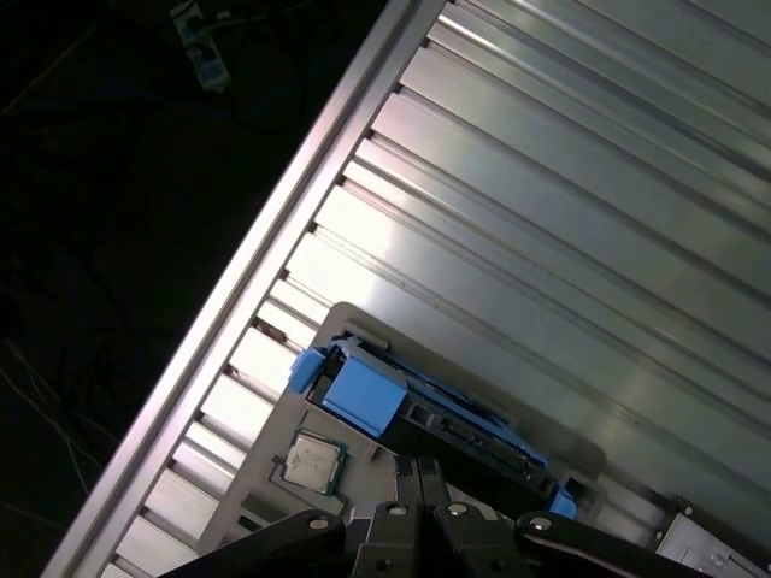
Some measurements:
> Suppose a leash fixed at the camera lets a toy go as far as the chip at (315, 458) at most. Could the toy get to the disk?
yes
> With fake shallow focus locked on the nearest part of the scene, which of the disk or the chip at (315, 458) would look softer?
the chip
